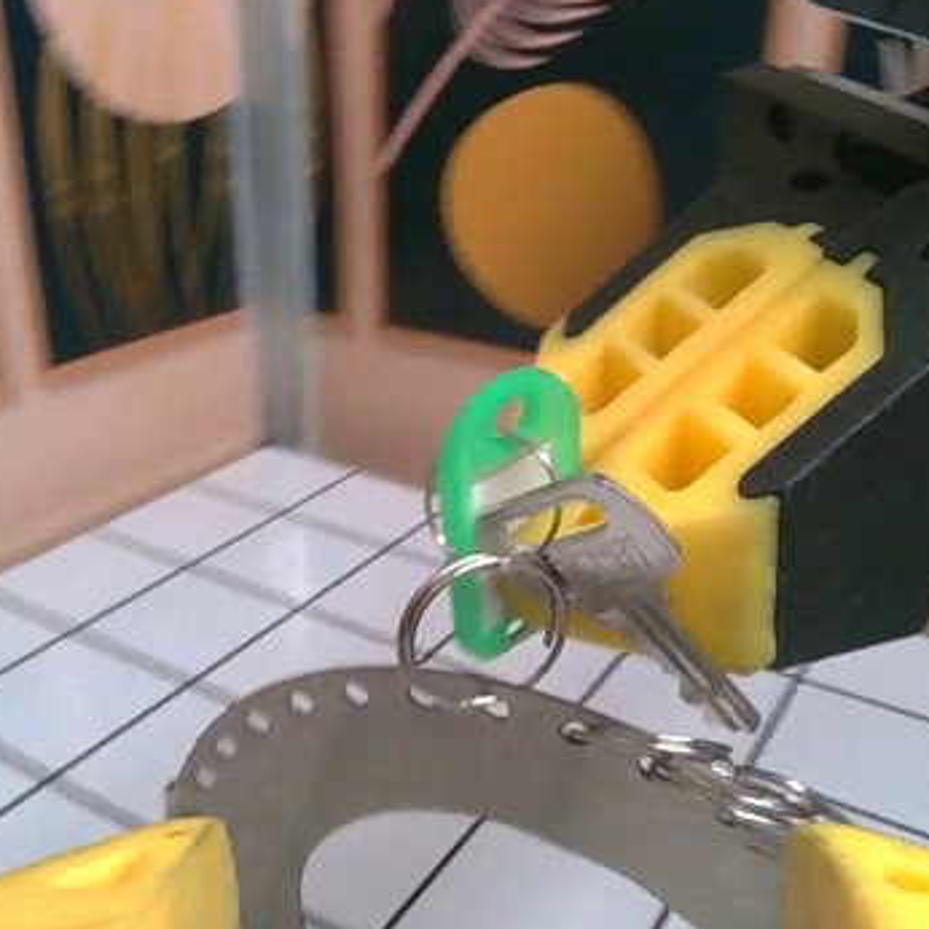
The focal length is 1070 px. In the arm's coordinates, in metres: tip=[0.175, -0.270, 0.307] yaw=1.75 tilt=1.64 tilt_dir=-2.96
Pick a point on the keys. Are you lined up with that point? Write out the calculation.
Keys: pixel (500, 500)
Spot straight below the gripper: below the picture
Gap right in the picture ≈ -0.001 m
Gap up in the picture ≈ 0.051 m
Picture right, in the arm's axes = (cos(yaw), sin(yaw)) = (cos(1.75), sin(1.75)) = (-0.178, 0.984)
Picture up, in the arm's axes = (-sin(yaw), cos(yaw)) = (-0.984, -0.178)
Move = gap right × picture right + gap up × picture up = -0.001 × (-0.178, 0.984) + 0.051 × (-0.984, -0.178) = (-0.050, -0.010) m
New position = tip + move = (0.175, -0.270) + (-0.050, -0.010) = (0.125, -0.280) m
Distance to move = √((-0.050)² + (-0.010)²) = 0.051 m
Lined up (within 0.02 m)? 0.051 ≥ 0.02, so no
